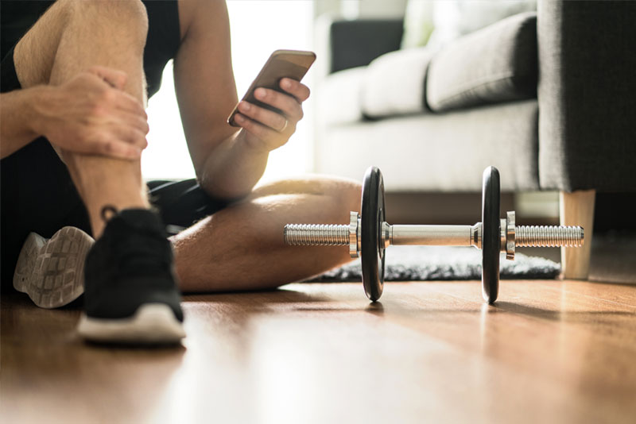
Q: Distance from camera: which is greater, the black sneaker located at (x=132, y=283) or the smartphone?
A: Of the pair the black sneaker located at (x=132, y=283) and the smartphone, the one farther out is the smartphone.
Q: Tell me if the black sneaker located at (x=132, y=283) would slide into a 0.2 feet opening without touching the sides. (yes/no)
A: No
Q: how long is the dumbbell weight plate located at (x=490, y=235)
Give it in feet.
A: Physically, the dumbbell weight plate located at (x=490, y=235) is about 0.5 feet in length.
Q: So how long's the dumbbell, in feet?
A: The longest side of the dumbbell is approximately 1.2 feet.
